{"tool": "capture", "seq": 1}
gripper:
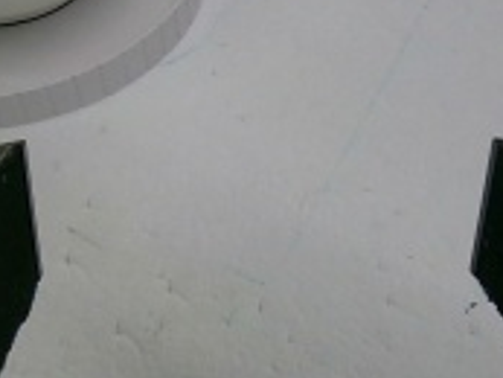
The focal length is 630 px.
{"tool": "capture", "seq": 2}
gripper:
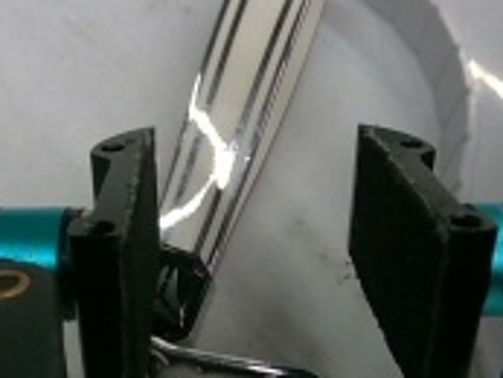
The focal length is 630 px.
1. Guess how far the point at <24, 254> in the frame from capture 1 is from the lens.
10.8 centimetres.
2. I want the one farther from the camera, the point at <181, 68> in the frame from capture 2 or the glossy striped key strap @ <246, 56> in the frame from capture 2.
The farther one is the point at <181, 68> in the frame from capture 2.
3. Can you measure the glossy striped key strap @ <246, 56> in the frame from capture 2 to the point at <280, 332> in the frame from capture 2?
Around 5.4 centimetres, point to point.
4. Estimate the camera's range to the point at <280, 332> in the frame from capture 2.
12.0 centimetres, roughly.
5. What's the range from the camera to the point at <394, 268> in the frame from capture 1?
Estimated at 19.4 centimetres.
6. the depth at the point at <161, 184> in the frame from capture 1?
It's 21.0 centimetres away.
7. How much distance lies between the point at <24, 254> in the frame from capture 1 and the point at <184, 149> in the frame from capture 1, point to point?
About 11.6 centimetres.
